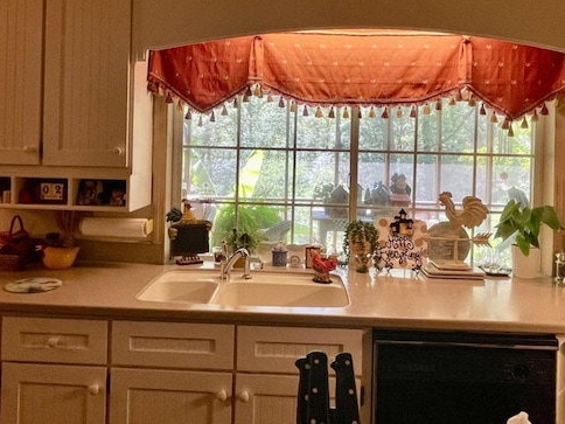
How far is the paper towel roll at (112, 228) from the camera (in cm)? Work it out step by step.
Opposite edges: (79, 227), (153, 229)
Real size ≈ 34.7 cm
Apparent size = √((153 - 79)² + (229 - 227)²) = 74 px
Focal length ≈ 480 px
Depth = focal length · real size / apparent size = 480 · 34.7 / 74 = 225.1 cm
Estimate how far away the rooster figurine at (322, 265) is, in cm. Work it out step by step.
Opposite edges: (317, 250), (317, 283)
Real size ≈ 15.2 cm
Apparent size = 283 - 250 = 33 px
Depth = focal length · real size / apparent size = 480 · 15.2 / 33 = 221.1 cm
